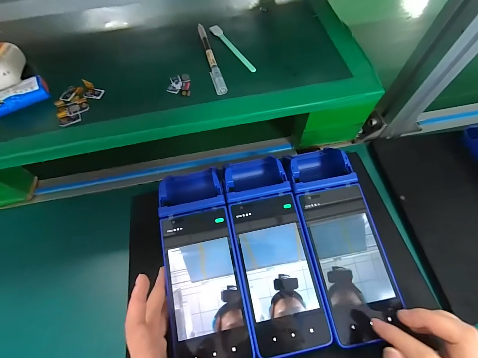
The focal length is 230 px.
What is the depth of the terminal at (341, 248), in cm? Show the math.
Edges: (316, 151), (376, 340)
Real size across the view ~ 24.1 cm
Size in pixels = sqrt((376 - 316)**2 + (340 - 151)**2) = 198 px
Depth = focal length * real size / size in pixels = 230 * 24.1 / 198 = 28.0 cm
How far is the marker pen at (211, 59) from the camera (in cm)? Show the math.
Edges: (199, 23), (223, 95)
Real size across the view ~ 10.2 cm
Size in pixels = sqrt((223 - 199)**2 + (95 - 23)**2) = 76 px
Depth = focal length * real size / size in pixels = 230 * 10.2 / 76 = 30.9 cm
